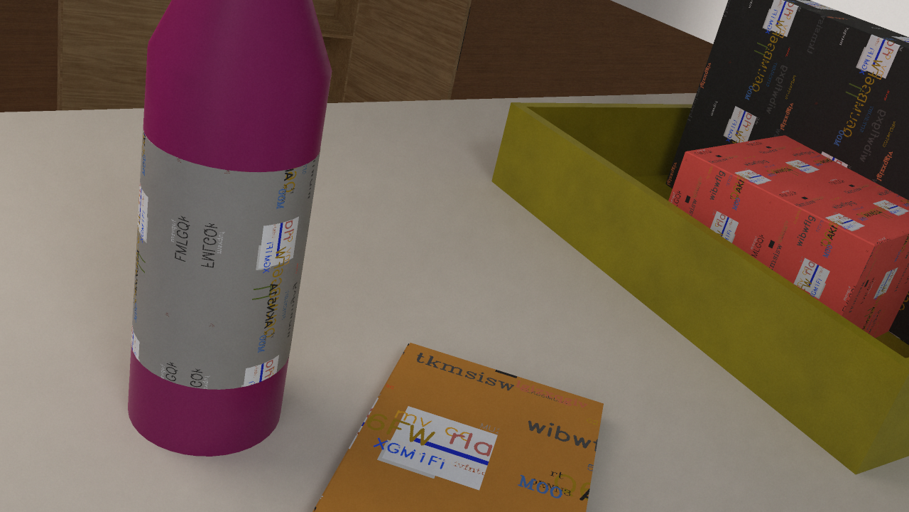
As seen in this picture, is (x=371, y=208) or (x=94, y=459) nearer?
(x=94, y=459)

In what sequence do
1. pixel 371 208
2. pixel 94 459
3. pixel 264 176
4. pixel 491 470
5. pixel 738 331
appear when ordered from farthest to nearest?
pixel 371 208, pixel 738 331, pixel 491 470, pixel 94 459, pixel 264 176

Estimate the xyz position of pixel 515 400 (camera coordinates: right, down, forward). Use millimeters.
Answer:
(34, 81, 513)

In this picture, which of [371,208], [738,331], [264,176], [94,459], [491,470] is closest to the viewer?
[264,176]

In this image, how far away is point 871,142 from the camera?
0.71m

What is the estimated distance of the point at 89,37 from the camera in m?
2.34

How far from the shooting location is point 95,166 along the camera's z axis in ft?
2.25

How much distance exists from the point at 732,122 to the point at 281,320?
54.0 centimetres

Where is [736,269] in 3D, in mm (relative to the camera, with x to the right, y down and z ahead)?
(184, 9, 599)

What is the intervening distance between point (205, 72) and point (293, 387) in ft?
0.67

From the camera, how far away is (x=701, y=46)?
5827mm

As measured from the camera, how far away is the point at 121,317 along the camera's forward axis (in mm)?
524

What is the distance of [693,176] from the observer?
2.231 feet

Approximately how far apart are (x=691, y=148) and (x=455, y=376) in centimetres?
44.7

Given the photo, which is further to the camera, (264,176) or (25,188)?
(25,188)

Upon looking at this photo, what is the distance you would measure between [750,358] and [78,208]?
1.513 ft

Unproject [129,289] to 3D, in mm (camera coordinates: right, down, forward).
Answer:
(-195, 20, 550)

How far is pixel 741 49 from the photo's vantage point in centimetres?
81.1

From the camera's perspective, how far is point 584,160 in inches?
28.13

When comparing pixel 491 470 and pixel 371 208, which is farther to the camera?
pixel 371 208

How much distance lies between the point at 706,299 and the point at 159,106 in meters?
0.40

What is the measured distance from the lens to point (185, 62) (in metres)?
0.35

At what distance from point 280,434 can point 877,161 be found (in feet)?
1.67
